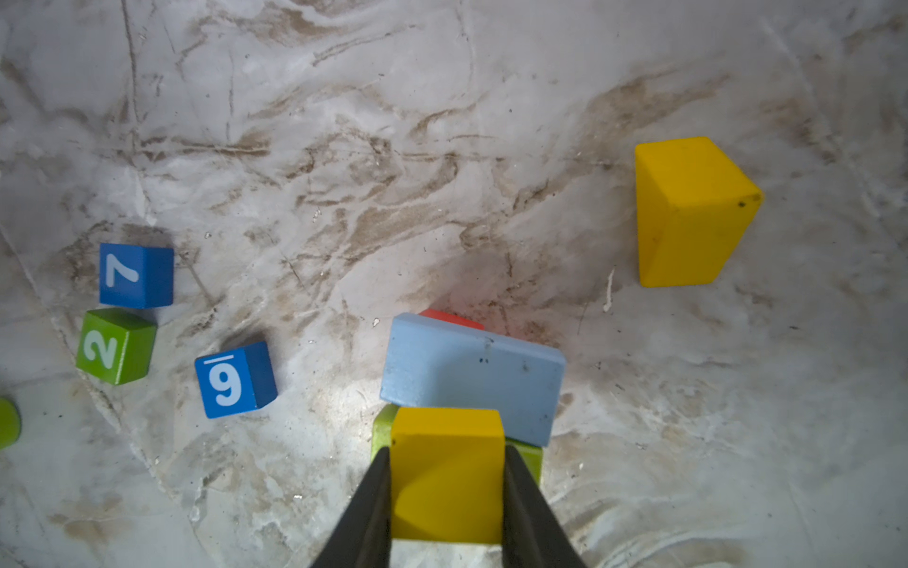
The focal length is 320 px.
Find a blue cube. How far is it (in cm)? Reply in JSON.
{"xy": [137, 269], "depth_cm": 16.4}
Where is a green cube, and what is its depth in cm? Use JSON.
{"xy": [118, 336], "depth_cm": 16.7}
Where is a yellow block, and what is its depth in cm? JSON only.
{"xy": [698, 198], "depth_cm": 11.1}
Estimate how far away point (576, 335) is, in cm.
14.6
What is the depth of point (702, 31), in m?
0.133
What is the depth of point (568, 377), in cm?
14.7
